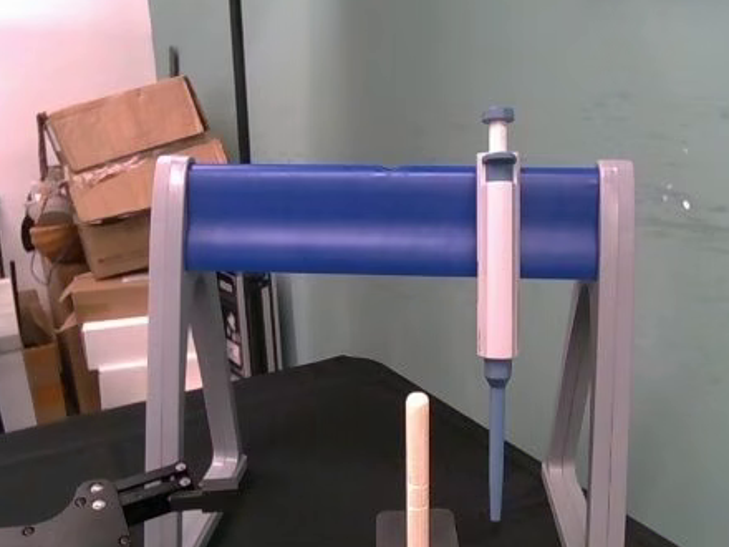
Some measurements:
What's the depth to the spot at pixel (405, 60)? 1.10 m
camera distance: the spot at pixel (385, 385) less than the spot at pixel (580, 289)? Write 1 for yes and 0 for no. 0
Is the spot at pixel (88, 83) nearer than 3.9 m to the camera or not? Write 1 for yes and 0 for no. 1
